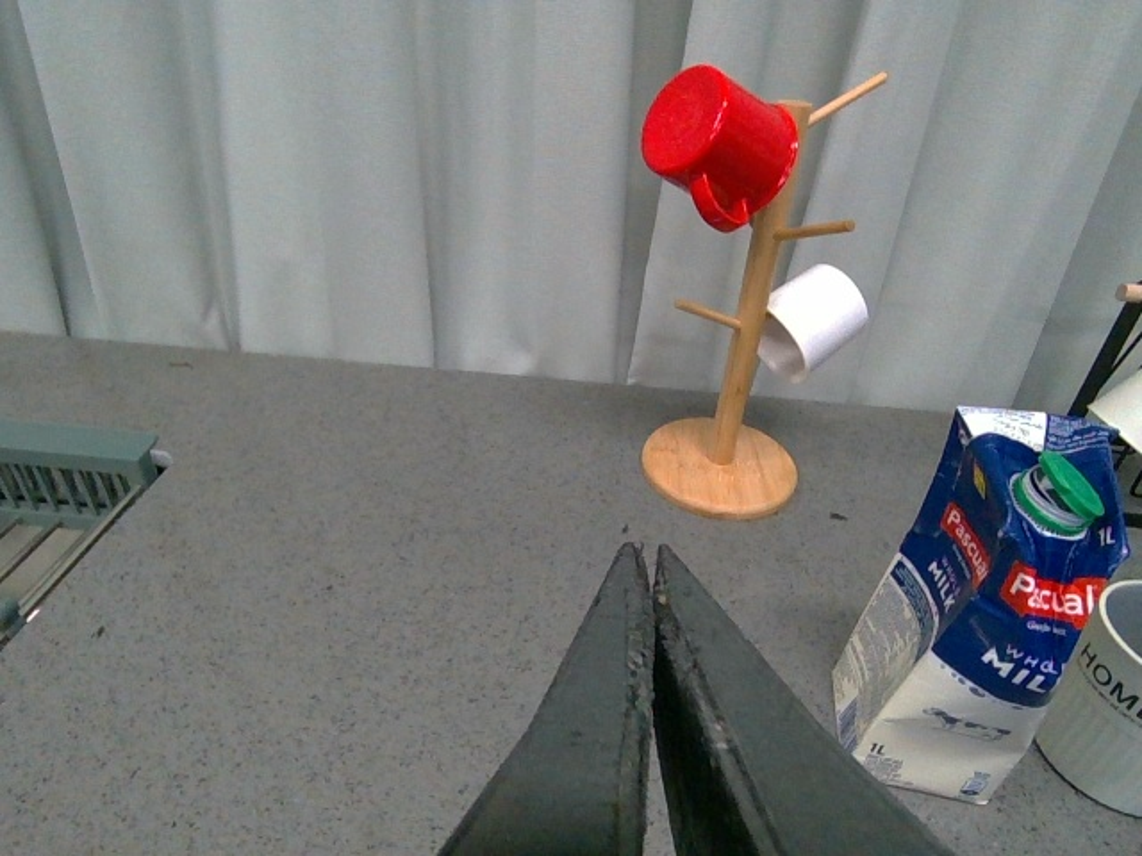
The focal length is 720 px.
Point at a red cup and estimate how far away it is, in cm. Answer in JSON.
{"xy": [723, 143], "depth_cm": 39.9}
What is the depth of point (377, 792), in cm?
35.8
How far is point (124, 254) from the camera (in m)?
0.685
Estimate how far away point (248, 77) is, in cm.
59.2
